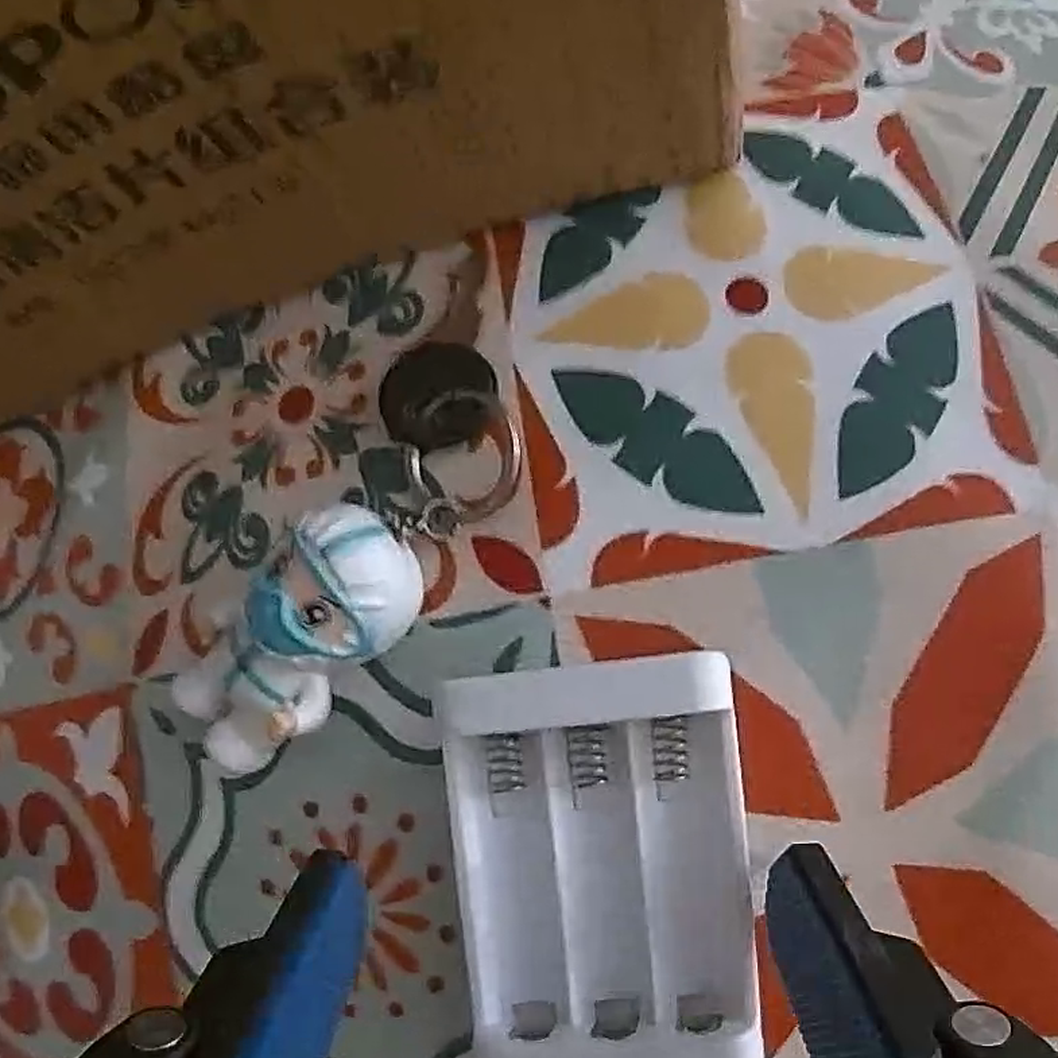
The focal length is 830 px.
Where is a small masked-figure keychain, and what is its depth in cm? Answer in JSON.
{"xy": [336, 595], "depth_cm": 12.4}
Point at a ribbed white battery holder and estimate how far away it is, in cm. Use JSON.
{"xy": [599, 795], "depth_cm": 12.9}
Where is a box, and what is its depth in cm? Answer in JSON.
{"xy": [45, 47], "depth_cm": 7.4}
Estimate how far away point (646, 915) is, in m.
0.13
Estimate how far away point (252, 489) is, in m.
0.16
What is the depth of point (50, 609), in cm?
16.8
